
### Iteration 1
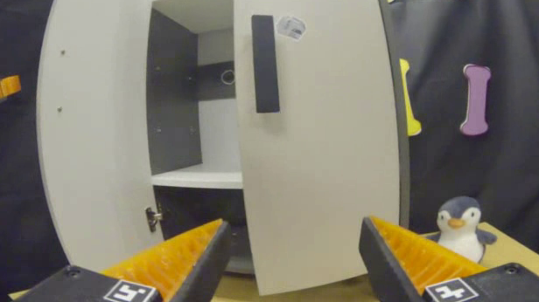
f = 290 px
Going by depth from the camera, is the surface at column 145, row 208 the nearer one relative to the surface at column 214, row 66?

yep


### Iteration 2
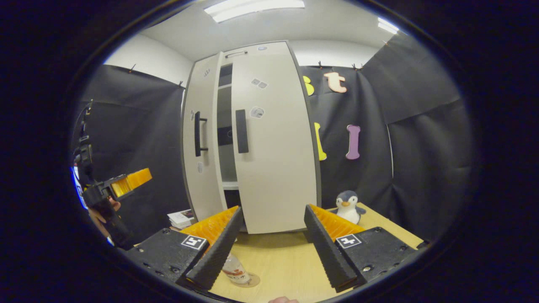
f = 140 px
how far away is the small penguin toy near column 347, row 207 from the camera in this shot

51.8 centimetres

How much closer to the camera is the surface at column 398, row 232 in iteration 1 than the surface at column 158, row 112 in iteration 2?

62.9 centimetres

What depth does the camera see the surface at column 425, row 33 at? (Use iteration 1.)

80.9 centimetres

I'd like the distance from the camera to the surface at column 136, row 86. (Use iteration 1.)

51.2 centimetres

